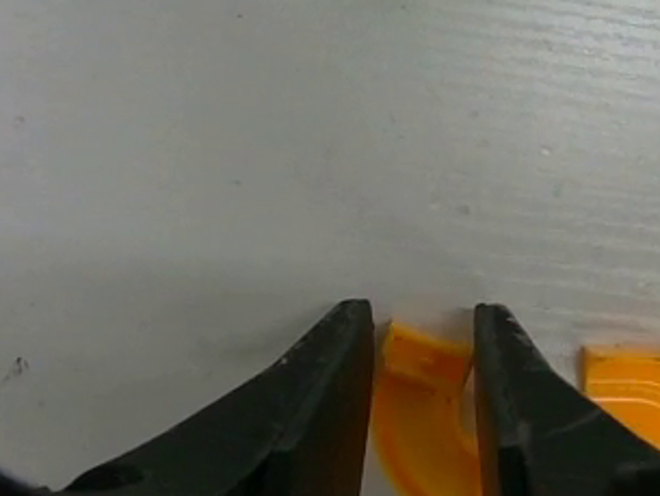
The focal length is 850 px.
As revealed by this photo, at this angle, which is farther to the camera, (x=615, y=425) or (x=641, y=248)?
(x=641, y=248)

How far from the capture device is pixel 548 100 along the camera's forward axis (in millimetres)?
148

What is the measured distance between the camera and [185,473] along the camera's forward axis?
0.08 m

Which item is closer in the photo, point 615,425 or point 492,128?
point 615,425

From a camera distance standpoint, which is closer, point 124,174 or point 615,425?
point 615,425

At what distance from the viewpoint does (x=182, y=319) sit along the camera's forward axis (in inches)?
6.24

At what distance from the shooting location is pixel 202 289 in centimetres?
15.8

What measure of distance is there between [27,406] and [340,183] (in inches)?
2.74

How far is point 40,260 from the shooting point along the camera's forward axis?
0.528ft

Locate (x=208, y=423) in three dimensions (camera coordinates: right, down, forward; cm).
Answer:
(-1.3, 1.9, 9.5)

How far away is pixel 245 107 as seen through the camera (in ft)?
0.51

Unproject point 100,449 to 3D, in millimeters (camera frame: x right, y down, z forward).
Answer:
(-41, 36, 162)

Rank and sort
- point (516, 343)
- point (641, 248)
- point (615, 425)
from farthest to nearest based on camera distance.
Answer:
point (641, 248), point (516, 343), point (615, 425)

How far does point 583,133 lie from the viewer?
147mm

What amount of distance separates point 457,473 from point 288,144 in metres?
0.07

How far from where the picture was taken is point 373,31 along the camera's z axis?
0.495 ft

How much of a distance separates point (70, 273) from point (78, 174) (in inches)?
0.70

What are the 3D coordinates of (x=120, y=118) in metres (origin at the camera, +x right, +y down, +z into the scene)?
(-0.037, -0.023, 0.158)

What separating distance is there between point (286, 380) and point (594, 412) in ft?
0.12

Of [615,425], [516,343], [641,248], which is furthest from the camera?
[641,248]

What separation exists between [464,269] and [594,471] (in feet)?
0.26

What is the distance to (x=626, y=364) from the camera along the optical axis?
14.5cm
